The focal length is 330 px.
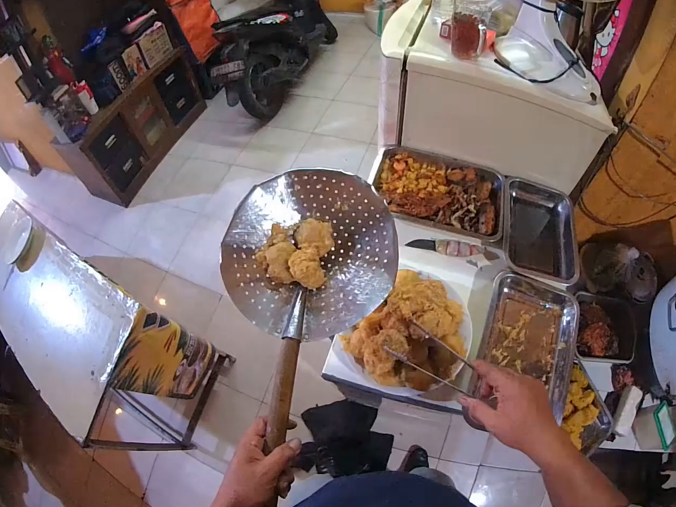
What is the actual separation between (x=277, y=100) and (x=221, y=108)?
1.637 ft

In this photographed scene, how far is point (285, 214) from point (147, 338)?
657mm

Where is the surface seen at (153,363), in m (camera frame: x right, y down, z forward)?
(-0.581, 0.340, 0.872)

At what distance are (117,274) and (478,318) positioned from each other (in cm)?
185.2

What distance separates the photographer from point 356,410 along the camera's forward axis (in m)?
1.20

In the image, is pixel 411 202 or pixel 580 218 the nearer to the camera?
pixel 411 202

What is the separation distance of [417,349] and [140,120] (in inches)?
82.23

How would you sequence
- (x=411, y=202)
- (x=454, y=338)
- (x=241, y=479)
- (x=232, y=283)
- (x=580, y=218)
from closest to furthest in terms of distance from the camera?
(x=241, y=479) < (x=232, y=283) < (x=454, y=338) < (x=411, y=202) < (x=580, y=218)

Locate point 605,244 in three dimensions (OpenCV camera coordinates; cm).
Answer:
(82.4, -3.1, 76.8)

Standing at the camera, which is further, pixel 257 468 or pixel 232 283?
pixel 232 283

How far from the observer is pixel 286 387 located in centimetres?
38.5

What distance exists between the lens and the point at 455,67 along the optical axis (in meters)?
0.52

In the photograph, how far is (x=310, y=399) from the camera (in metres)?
1.25

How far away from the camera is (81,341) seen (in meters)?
0.75

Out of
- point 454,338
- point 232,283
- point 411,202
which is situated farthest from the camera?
point 411,202

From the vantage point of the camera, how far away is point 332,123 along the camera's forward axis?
2025 mm

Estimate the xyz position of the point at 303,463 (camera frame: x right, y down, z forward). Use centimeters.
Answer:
(-14.9, 84.1, 112.3)

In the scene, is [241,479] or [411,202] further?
[411,202]

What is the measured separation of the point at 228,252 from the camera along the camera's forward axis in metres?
0.46

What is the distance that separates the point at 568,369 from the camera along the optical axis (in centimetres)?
46.9

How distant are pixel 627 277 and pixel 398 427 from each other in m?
1.01

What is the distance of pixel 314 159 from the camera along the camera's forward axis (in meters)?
1.85

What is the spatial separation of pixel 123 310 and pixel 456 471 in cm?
134.9
